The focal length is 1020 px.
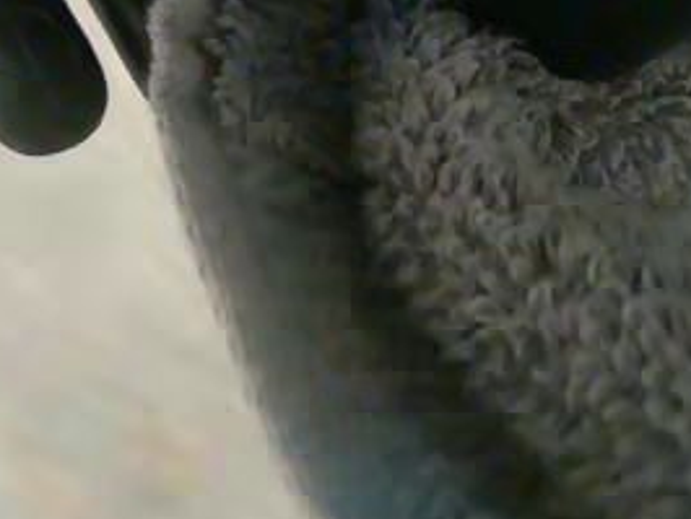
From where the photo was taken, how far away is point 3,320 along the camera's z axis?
0.572 m

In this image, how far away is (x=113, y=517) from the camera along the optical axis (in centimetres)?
55.8

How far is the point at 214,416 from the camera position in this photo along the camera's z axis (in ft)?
1.865

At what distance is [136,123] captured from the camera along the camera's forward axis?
59.4cm

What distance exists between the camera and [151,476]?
0.562m

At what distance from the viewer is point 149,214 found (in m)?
0.585

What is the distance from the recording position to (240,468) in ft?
1.854

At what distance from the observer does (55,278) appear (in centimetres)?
57.7
